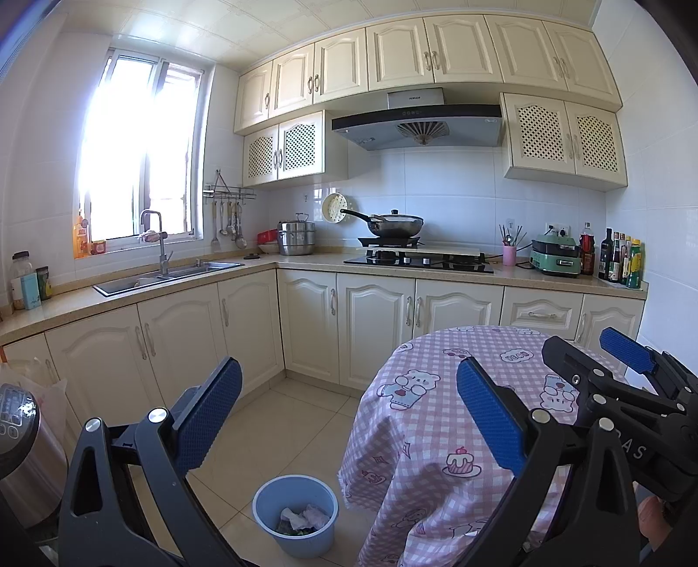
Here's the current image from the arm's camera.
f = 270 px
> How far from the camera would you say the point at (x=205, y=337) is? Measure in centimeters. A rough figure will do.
111 centimeters.
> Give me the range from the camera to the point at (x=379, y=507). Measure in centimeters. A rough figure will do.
49 centimeters.
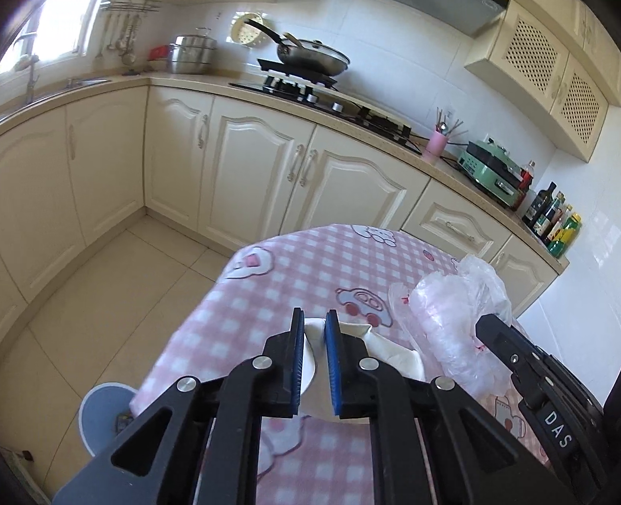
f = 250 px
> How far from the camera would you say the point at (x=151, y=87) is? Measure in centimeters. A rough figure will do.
73 centimeters.
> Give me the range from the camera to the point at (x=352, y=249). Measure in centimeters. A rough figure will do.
33 centimeters.
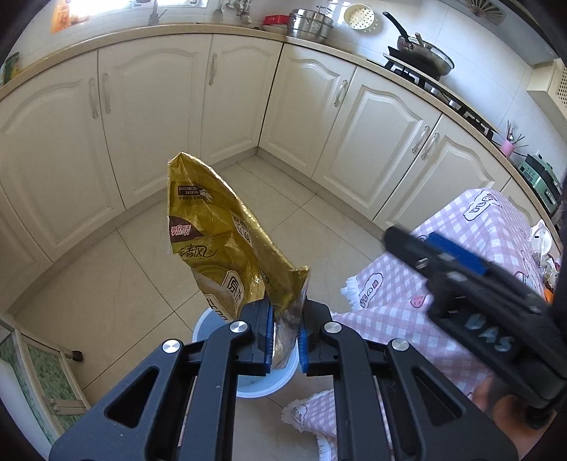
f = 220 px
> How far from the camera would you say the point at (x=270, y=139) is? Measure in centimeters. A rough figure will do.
121 centimeters.
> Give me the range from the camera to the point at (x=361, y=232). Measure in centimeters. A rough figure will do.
114 centimeters.
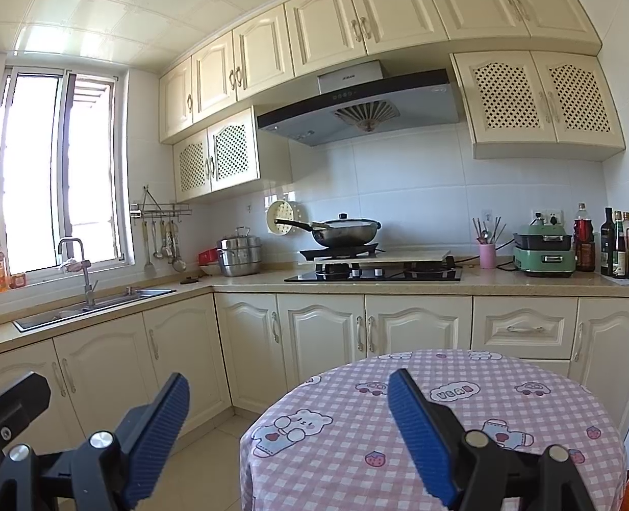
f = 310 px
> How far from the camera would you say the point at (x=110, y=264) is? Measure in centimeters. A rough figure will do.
164 centimeters.
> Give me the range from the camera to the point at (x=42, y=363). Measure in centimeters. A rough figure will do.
75 centimeters.
